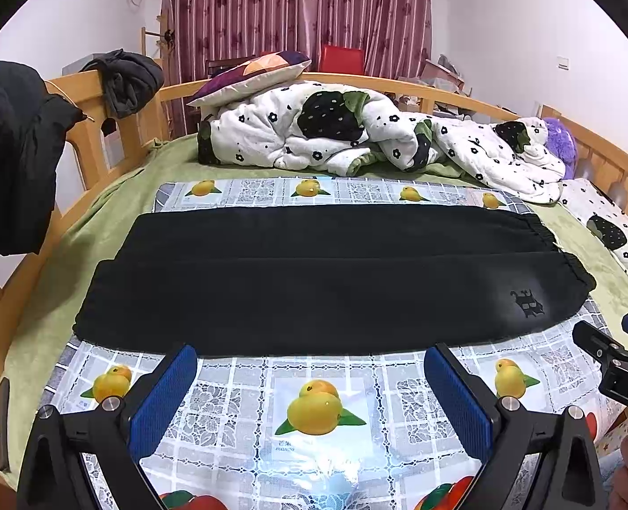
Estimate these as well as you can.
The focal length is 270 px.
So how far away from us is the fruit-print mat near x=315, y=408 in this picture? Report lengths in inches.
Relative to the camera, the fruit-print mat near x=315, y=408 sits at a depth of 9.5 inches.

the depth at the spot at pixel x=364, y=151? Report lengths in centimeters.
The spot at pixel x=364, y=151 appears at a camera distance of 67.5 centimeters.

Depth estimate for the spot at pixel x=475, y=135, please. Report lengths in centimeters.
The spot at pixel x=475, y=135 lies at roughly 89.7 centimeters from the camera.

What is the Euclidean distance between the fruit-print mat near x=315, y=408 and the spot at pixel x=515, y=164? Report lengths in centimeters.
Between the fruit-print mat near x=315, y=408 and the spot at pixel x=515, y=164, the distance is 116.2 centimeters.

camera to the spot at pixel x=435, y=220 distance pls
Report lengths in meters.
The camera is separated from the spot at pixel x=435, y=220 by 0.524 meters.

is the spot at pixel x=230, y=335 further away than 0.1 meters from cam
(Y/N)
Y

